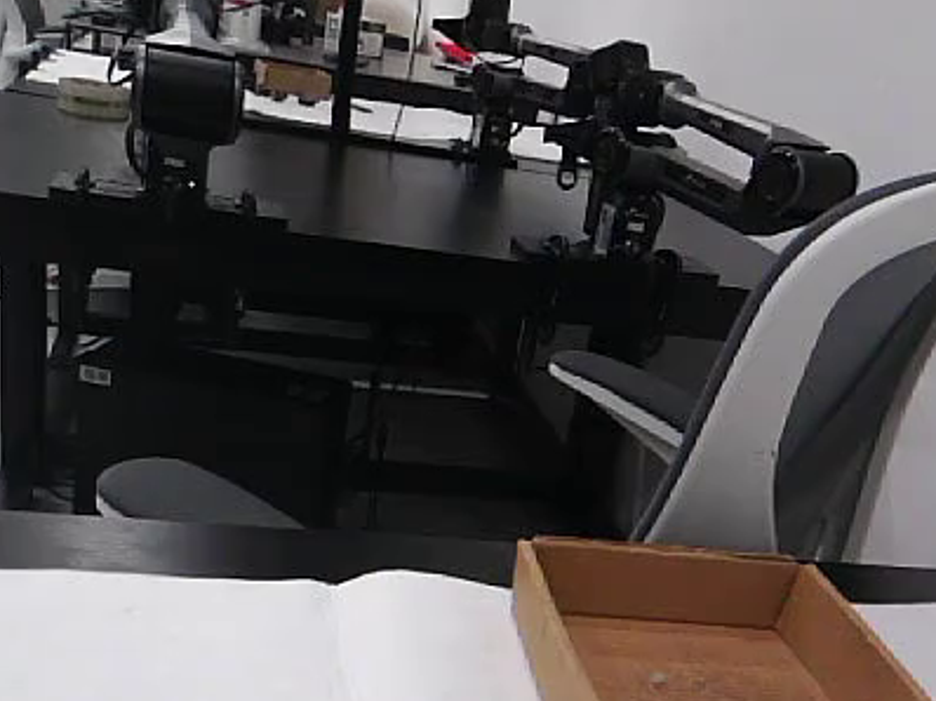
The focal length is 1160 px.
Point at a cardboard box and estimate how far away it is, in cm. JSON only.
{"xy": [711, 681], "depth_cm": 54.8}
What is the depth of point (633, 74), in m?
1.392
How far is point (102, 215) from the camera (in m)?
1.277
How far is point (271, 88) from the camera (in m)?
2.572
